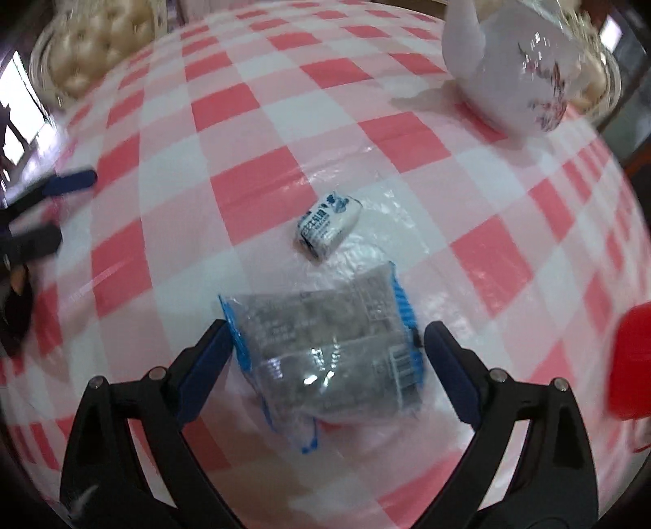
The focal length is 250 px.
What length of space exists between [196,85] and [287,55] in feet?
0.33

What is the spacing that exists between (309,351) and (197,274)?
73 millimetres

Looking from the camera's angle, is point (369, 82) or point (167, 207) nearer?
point (167, 207)

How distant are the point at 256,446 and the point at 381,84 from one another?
0.896ft

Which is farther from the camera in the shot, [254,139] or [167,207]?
[254,139]

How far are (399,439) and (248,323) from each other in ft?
0.30

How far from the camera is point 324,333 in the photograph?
0.283 feet

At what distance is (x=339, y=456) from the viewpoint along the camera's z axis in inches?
3.47

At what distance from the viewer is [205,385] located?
7.6 cm

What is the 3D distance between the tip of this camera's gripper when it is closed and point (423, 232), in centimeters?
7.1

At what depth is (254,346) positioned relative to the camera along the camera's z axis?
0.289 ft

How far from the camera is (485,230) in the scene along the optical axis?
135mm

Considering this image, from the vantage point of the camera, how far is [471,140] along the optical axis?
16.4 centimetres

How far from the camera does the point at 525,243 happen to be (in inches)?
5.25

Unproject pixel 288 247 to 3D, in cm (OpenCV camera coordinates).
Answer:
(-2.0, -0.4, 12.4)

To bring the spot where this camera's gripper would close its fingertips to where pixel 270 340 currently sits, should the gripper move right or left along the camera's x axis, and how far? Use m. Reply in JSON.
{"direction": "left", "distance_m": 0.022}

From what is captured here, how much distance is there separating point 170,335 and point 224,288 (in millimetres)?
40

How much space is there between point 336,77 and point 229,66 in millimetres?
117

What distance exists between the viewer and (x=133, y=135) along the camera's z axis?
0.15 meters

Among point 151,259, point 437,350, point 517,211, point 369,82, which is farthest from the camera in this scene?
point 369,82

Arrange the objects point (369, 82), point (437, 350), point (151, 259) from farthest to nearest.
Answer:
point (369, 82) > point (151, 259) > point (437, 350)

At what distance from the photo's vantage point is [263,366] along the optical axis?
0.271 feet

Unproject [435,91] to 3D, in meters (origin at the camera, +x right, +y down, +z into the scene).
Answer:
(0.105, -0.158, 0.188)

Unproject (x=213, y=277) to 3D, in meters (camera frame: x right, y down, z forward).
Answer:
(-0.058, 0.012, 0.116)

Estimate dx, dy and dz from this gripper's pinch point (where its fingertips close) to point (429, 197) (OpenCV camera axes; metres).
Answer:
(0.060, -0.071, 0.011)

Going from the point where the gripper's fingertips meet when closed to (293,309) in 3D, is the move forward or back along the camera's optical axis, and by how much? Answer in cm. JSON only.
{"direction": "back", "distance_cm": 3.6}

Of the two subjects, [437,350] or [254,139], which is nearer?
[437,350]
